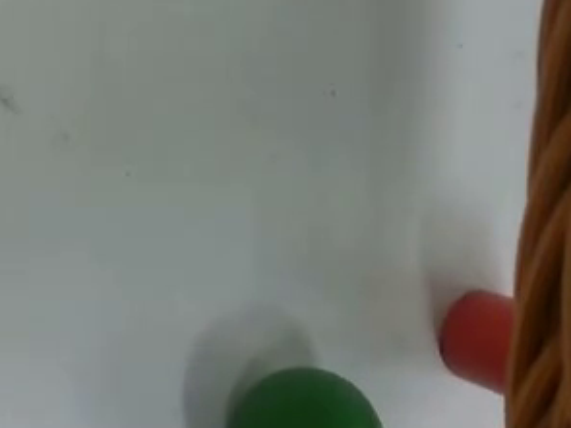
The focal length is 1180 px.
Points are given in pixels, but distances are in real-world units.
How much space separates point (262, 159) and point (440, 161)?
0.202 feet

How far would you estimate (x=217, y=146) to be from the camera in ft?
1.055

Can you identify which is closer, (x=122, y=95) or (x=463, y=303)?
(x=122, y=95)

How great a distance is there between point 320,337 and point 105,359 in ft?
0.222

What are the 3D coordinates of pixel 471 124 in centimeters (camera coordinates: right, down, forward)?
(5.6, -2.7, 36.7)

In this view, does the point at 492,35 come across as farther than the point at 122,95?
Yes

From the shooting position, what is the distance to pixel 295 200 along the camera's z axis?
13.26 inches

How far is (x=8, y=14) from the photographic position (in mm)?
286

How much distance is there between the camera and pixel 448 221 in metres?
0.366

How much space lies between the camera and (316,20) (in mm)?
334

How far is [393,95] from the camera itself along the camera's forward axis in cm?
35.1

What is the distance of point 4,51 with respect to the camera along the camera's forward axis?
28.7 cm

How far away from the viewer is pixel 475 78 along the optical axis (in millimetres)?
365

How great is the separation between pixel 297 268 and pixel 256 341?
0.078ft

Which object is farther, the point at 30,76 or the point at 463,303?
the point at 463,303

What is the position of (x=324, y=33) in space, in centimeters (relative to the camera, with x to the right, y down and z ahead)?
(1.1, -5.1, 33.5)

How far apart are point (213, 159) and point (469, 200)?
0.294 ft

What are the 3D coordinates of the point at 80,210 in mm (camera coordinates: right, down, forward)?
(-53, -1, 302)

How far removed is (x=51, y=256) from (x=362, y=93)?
10.4 cm

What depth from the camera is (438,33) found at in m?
0.357

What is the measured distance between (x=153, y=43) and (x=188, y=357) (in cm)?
8.6
